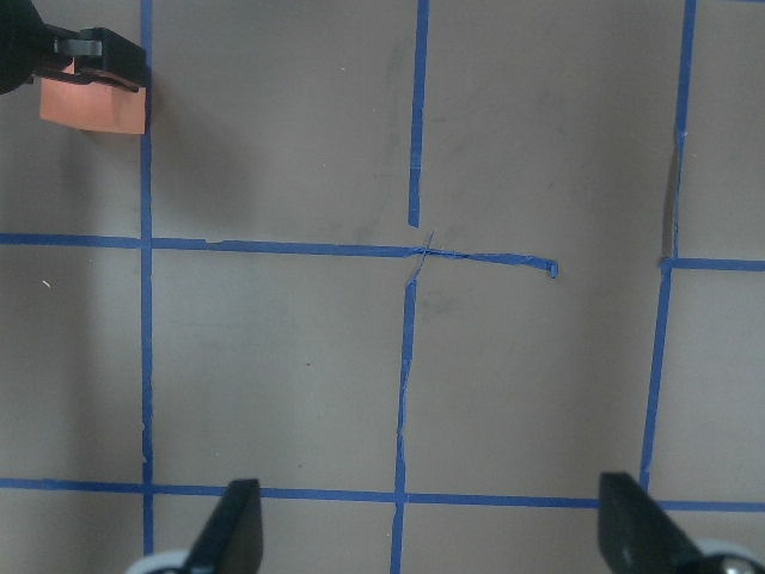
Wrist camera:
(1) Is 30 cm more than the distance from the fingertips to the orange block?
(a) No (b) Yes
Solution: (a)
